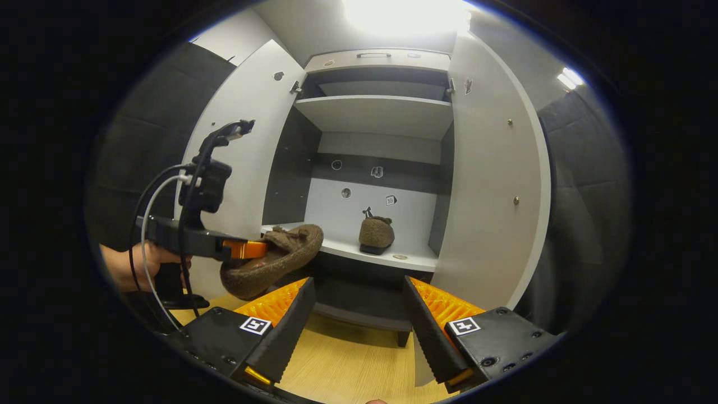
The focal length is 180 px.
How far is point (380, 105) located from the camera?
1.457 ft

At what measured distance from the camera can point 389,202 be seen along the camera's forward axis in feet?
2.16

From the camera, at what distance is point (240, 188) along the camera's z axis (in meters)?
0.36

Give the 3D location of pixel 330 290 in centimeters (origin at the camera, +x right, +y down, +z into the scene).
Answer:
(-9.2, 28.9, 48.3)

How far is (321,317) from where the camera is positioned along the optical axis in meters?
0.46

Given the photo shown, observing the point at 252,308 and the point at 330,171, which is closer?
the point at 252,308

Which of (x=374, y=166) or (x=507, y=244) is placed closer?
(x=507, y=244)

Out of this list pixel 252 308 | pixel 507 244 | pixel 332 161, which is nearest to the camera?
pixel 252 308

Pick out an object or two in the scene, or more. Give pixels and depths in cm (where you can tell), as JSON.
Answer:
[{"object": "floor", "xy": [348, 359]}, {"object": "shelved shoe", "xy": [375, 233], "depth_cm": 39.9}]

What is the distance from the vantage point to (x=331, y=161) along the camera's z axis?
0.71 metres

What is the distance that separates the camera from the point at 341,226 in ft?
2.27

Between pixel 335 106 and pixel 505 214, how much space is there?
0.55m

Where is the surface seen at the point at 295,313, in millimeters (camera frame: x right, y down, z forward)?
(-40, 76, 87)

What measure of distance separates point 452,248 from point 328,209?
20.16 inches

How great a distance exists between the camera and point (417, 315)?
0.09 meters

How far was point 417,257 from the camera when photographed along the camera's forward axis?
0.41 metres

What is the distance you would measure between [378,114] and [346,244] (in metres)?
0.46

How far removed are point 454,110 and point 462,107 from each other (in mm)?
71
